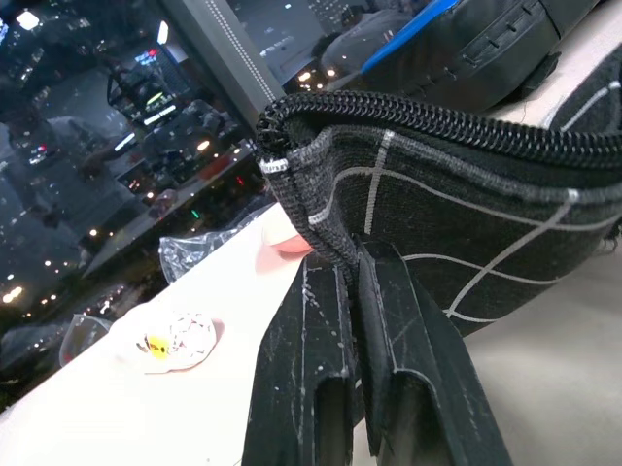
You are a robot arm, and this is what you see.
> what's the real distance the grid pouch at [466, 215] to the spot at pixel [153, 341]
28.5 centimetres.
> At what distance from the camera does the spot at pixel [514, 380] appear?
15.3 centimetres.
> In the actual world, the spot at pixel [322, 266] is how far from the spot at pixel [514, 380]?
11.8 centimetres.
> For this image, is the camera closer to the spot at pixel [322, 266] or not, when compared with the spot at pixel [534, 370]?
Yes.
